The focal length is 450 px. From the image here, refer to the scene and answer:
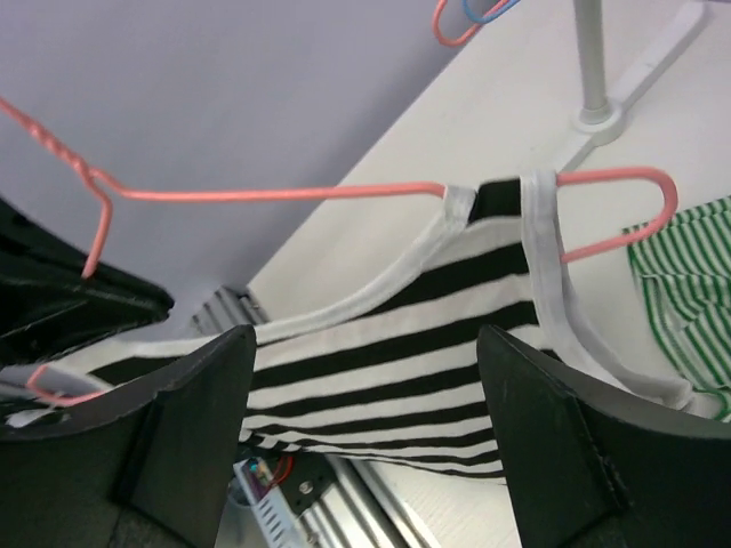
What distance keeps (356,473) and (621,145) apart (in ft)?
1.648

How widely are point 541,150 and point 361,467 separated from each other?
0.460 meters

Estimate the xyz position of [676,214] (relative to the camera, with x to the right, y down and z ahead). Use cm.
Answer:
(31.6, -6.7, 45.6)

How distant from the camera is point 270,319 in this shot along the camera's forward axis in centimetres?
70.0

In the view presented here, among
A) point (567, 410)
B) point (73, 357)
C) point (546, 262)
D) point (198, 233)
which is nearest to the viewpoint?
point (567, 410)

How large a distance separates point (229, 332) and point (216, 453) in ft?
0.123

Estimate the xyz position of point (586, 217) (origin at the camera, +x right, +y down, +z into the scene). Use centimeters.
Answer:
(25.1, -7.1, 51.7)

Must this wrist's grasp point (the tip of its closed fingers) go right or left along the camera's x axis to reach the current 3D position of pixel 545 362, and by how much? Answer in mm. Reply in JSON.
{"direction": "right", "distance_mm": 45}

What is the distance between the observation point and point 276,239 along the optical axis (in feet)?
2.639

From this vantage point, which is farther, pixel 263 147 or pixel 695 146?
pixel 263 147

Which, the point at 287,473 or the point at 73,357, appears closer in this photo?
the point at 73,357

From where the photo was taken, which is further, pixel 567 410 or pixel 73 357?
pixel 73 357

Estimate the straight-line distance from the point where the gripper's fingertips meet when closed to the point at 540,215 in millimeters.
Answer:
82

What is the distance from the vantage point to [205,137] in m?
0.635

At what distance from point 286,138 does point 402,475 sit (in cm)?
51.8

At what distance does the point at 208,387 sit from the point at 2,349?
191mm

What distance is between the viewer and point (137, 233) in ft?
2.147

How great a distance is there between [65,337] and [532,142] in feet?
1.865

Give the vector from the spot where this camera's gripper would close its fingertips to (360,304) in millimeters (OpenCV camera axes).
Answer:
(-3, -7, 73)

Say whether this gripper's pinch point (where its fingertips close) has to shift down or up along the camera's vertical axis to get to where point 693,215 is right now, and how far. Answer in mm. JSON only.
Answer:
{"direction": "up", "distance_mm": 84}

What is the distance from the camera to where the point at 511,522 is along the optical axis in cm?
42.1

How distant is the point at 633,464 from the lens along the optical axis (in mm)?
62

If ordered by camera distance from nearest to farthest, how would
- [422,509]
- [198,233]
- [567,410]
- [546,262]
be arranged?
[567,410], [546,262], [422,509], [198,233]

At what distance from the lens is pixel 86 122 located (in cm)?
54.4

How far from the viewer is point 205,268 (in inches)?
29.69

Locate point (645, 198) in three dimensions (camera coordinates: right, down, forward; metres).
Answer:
(0.306, -0.090, 0.492)

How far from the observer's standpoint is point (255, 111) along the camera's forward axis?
0.656 metres
